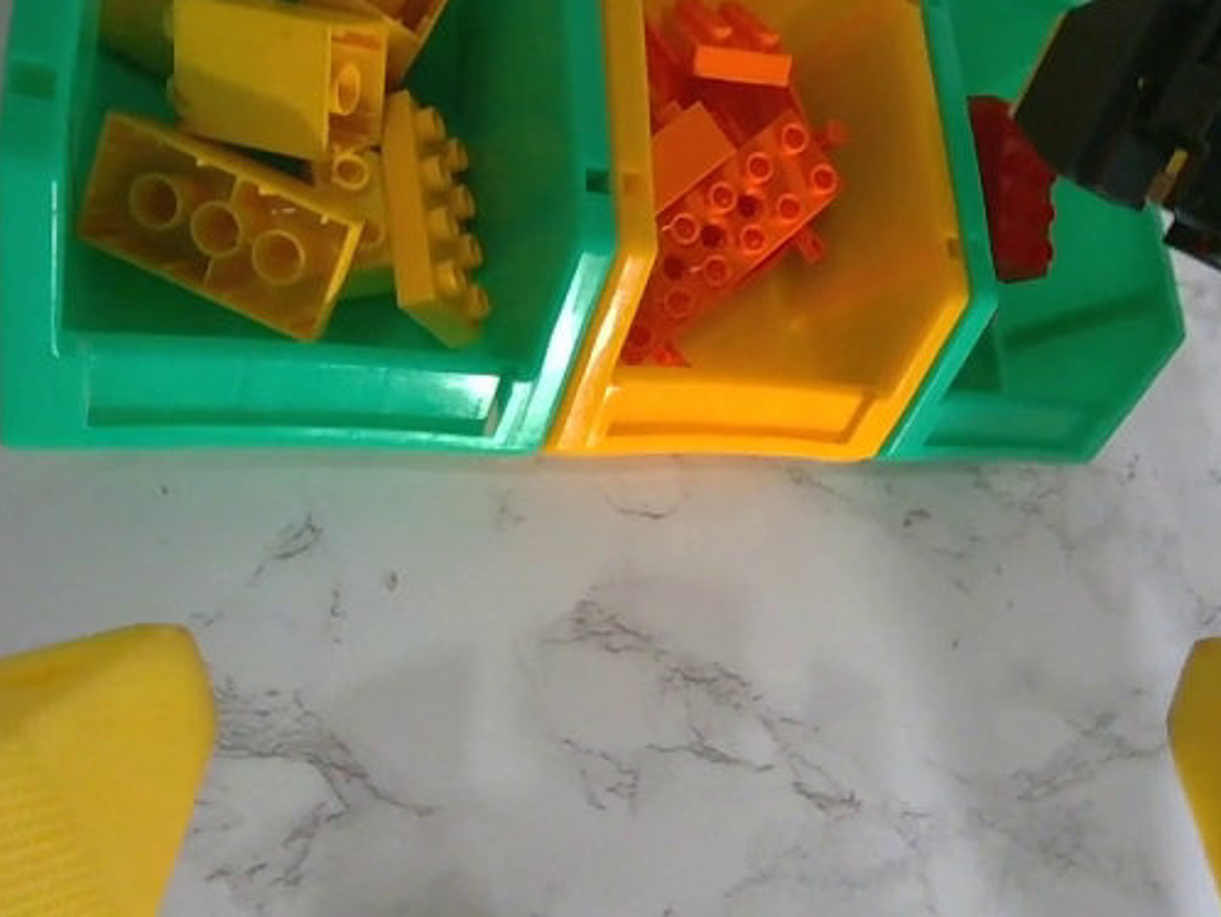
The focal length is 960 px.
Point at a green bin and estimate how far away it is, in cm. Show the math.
Position in the image: (114, 356)
Edges: (1, 126), (606, 126)
Size in pixels = 606 − 1 = 605 px
True size ≈ 12.1 cm
Distance = focal length × true size ÷ size in pixels = 960 × 12.1 ÷ 605 = 19.2 cm
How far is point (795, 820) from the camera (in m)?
0.308
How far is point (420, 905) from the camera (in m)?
0.242
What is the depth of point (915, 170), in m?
0.301
